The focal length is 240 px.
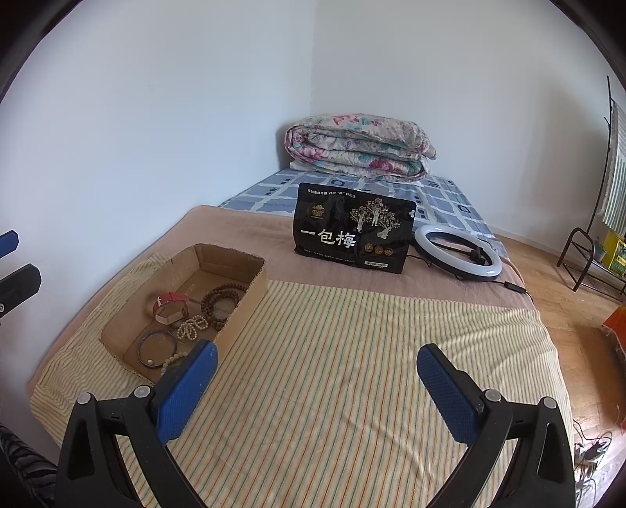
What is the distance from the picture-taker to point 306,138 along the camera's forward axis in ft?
3.51

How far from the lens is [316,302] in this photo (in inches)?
15.78

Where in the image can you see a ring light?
[458, 252]

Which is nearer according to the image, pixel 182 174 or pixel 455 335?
pixel 455 335

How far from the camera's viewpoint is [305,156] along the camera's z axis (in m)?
1.11

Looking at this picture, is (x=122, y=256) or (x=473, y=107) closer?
(x=122, y=256)

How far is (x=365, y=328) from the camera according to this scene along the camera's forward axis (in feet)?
1.18

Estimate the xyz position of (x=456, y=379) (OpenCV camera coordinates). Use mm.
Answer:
(52, 40, 72)

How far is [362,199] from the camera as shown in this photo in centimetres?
44.1

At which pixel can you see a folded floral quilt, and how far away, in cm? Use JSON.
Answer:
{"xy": [360, 147], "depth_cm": 104.4}

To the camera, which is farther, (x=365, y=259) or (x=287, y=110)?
(x=287, y=110)

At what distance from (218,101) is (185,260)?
0.60 metres

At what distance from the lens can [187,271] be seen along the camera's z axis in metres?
0.42

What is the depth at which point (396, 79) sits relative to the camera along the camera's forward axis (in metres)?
1.11

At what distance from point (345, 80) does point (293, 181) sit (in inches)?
36.39

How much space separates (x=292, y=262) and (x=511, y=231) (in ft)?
6.08

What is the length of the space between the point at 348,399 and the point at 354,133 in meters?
1.10

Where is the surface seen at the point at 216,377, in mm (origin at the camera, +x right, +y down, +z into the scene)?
(-132, 142, 279)

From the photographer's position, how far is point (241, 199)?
0.84 metres
